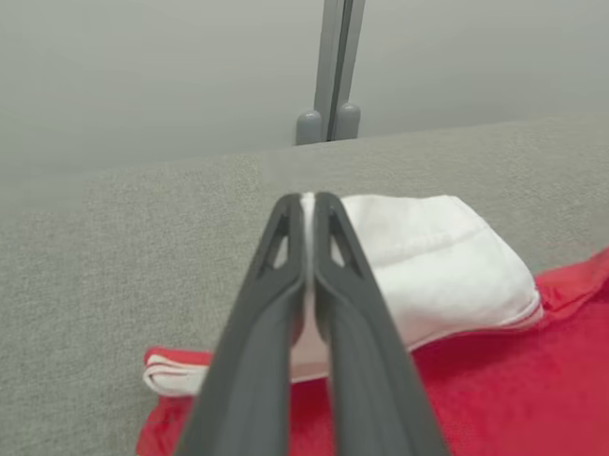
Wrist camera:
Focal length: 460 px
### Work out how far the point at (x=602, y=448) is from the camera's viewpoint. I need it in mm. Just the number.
202

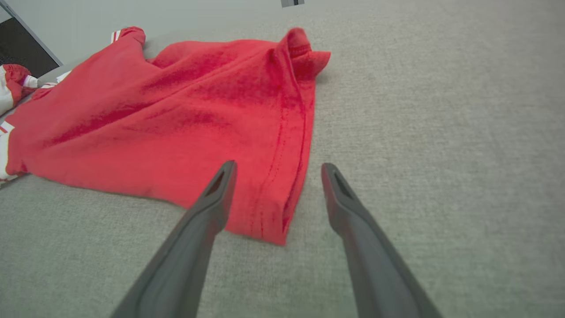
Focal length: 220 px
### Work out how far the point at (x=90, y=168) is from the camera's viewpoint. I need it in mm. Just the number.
171

